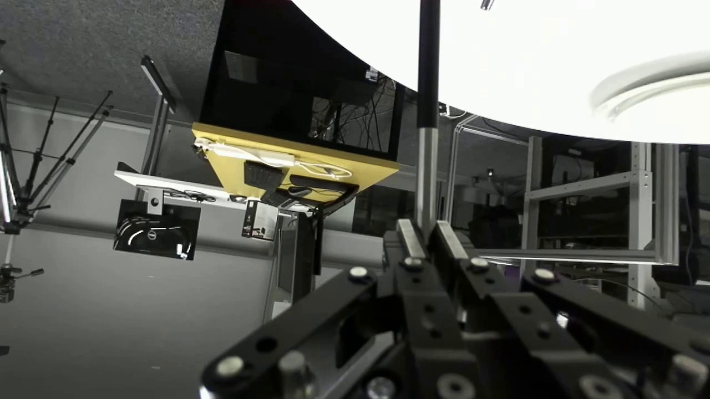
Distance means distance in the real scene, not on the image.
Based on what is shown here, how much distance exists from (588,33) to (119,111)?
345.2 cm

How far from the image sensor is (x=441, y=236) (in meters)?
0.151

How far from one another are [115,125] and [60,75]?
0.612 metres

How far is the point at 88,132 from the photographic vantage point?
3129 mm

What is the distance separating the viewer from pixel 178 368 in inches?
129.88

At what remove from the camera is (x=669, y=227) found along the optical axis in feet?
3.351

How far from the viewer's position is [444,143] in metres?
2.859

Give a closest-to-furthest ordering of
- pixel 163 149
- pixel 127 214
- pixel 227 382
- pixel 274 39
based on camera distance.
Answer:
pixel 227 382 < pixel 274 39 < pixel 127 214 < pixel 163 149

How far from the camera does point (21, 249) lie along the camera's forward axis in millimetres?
3082

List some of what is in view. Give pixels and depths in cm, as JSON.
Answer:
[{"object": "slim black-and-silver rod", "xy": [427, 119], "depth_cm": 16.6}]

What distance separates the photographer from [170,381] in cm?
328.1

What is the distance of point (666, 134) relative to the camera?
637 millimetres

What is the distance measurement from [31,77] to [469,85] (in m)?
3.262

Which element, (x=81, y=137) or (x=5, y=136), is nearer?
(x=5, y=136)

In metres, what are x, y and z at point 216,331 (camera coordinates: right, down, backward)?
(-1.172, 1.104, -3.381)

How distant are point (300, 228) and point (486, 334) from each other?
114.8 cm

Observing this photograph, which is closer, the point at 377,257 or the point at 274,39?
the point at 274,39

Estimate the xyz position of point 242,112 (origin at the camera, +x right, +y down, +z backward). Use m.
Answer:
(-0.367, -0.286, -1.302)
